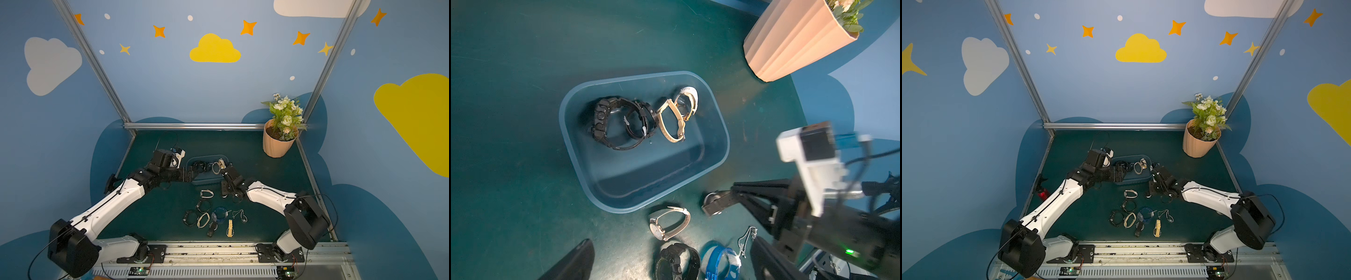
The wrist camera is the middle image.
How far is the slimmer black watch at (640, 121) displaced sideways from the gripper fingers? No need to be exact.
Left: 0.06 meters.
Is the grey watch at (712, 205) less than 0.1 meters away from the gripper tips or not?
No.
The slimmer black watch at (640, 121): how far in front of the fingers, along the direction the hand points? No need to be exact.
0.20 meters.
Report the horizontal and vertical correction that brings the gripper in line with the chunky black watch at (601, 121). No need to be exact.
Left: 0.09 meters, then up: 0.02 meters.
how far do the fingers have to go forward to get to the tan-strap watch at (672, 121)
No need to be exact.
0.23 meters.
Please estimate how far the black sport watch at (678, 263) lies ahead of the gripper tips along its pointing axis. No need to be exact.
0.07 meters.
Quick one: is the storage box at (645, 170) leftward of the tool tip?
Yes.
